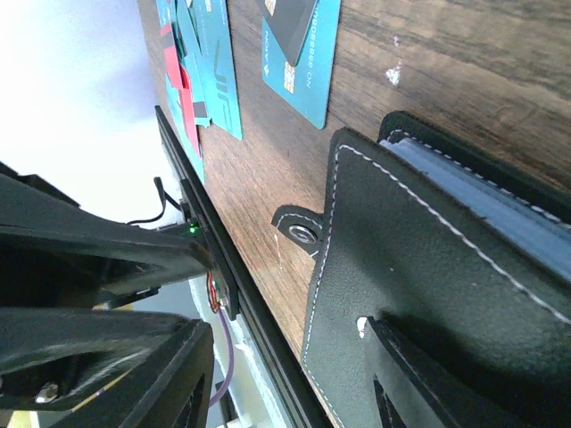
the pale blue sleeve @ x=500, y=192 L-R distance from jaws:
Right 0.04 m
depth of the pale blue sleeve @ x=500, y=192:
0.06 m
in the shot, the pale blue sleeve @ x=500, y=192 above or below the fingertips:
Above
